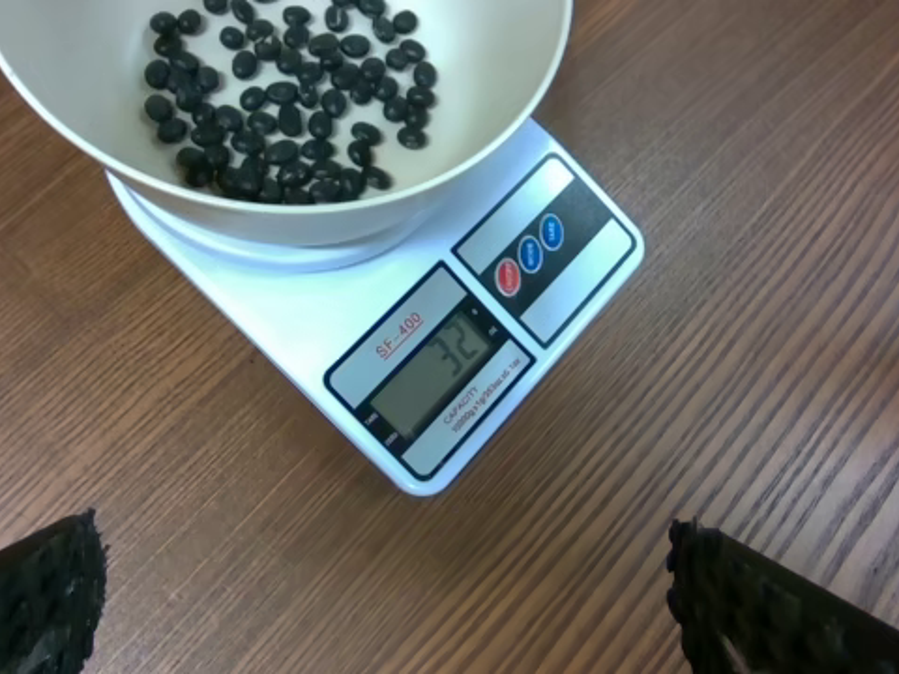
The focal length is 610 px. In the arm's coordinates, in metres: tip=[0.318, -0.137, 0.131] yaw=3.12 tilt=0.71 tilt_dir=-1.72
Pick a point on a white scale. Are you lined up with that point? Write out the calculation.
White scale: at (418, 321)
Going straight down, the gripper lands at: (354, 517)
Gap right in the image: about 0.022 m
Gap up in the image: about 0.075 m
Image right, in the arm's axes = (cos(yaw), sin(yaw)) = (cos(3.12), sin(3.12)) = (-1.000, 0.022)
Image up, in the arm's axes = (-sin(yaw), cos(yaw)) = (-0.022, -1.000)
Move = gap right * image right + gap up * image up = 0.022 * (-1.000, 0.022) + 0.075 * (-0.022, -1.000) = (-0.024, -0.075) m
New position = tip + move = (0.318, -0.137) + (-0.024, -0.075) = (0.294, -0.212) m
Length of the move = sqrt((-0.024)^2 + (-0.075)^2) = 0.079 m
Lined up (within 0.02 m)? 0.079 >= 0.02, so no
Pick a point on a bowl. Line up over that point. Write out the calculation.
Bowl: at (72, 45)
Going straight down, the gripper lands at: (354, 517)
Gap right in the image: about -0.097 m
Gap up in the image: about 0.145 m
Image right, in the arm's axes = (cos(yaw), sin(yaw)) = (cos(3.12), sin(3.12)) = (-1.000, 0.022)
Image up, in the arm's axes = (-sin(yaw), cos(yaw)) = (-0.022, -1.000)
Move = gap right * image right + gap up * image up = -0.097 * (-1.000, 0.022) + 0.145 * (-0.022, -1.000) = (0.094, -0.147) m
New position = tip + move = (0.318, -0.137) + (0.094, -0.147) = (0.412, -0.284) m
Length of the move = sqrt(0.094^2 + (-0.147)^2) = 0.174 m
Lined up before the move (within 0.02 m)? 0.174 >= 0.02, so no
